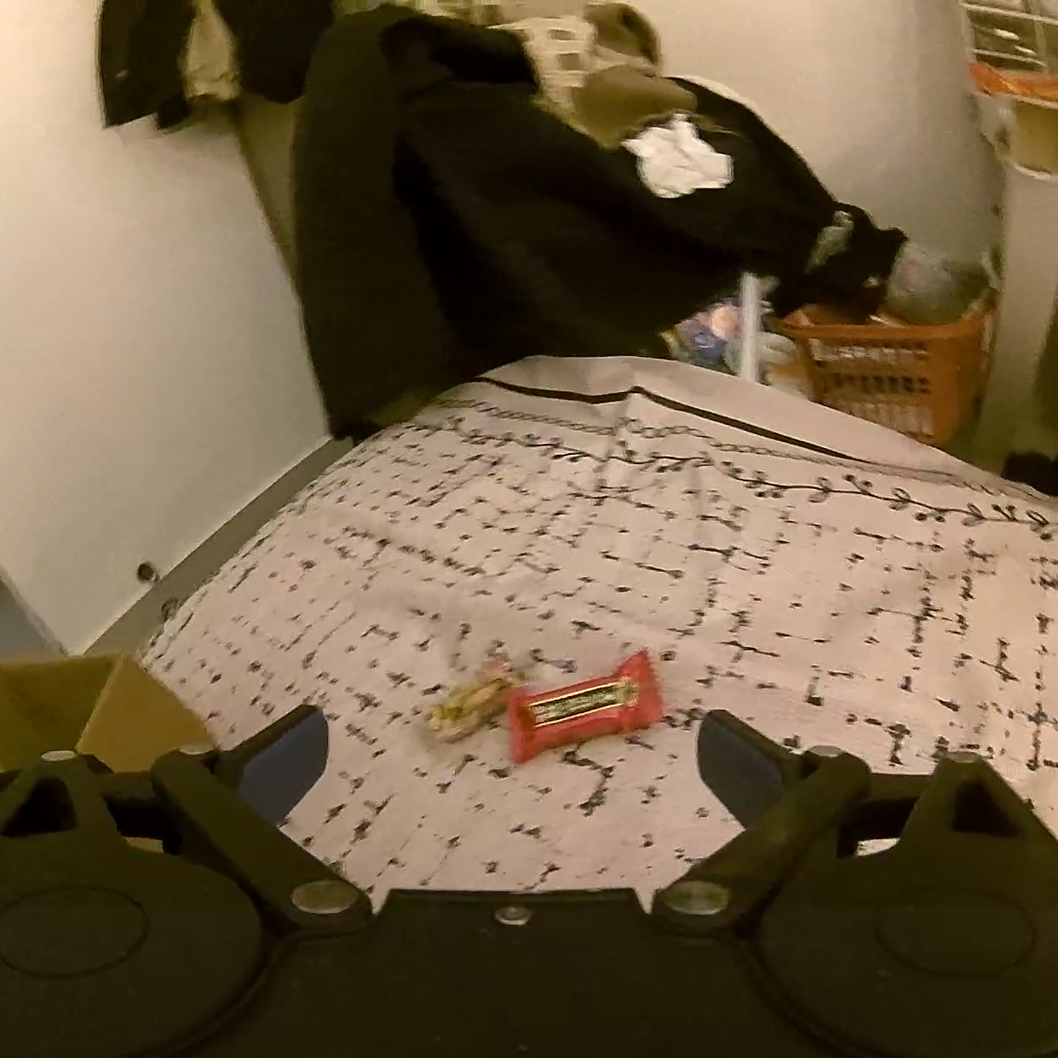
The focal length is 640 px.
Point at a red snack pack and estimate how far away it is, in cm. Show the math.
Location: (621, 701)
Edges: (510, 727), (657, 685)
Span in the image = sqrt((657 - 510)^2 + (727 - 685)^2) = 153 px
Physical span: about 6.7 cm
Distance = focal length * physical span / span in the image = 640 * 6.7 / 153 = 28.0 cm
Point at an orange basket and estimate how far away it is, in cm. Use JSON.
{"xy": [910, 378], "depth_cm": 33.3}
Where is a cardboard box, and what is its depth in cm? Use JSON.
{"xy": [105, 709], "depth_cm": 23.9}
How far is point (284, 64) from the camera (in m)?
0.821
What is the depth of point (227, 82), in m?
0.840
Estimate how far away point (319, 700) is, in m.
0.337
